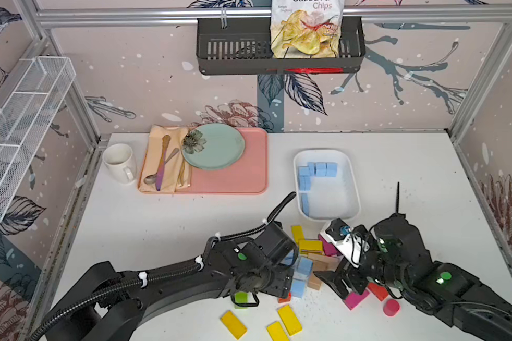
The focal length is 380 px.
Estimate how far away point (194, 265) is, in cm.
54.2
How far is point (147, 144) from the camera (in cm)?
119.2
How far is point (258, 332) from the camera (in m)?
0.837
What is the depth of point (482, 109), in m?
1.149
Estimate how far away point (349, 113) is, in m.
1.217
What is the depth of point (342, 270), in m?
0.697
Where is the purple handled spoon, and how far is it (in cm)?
(166, 138), 121.1 cm
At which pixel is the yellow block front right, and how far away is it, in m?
(291, 322), 0.850 m
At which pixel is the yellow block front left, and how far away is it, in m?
(238, 330), 0.839 m
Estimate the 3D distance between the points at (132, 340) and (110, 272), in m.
0.087
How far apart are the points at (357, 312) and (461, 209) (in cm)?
43.4
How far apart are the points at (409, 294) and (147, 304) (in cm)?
40.2
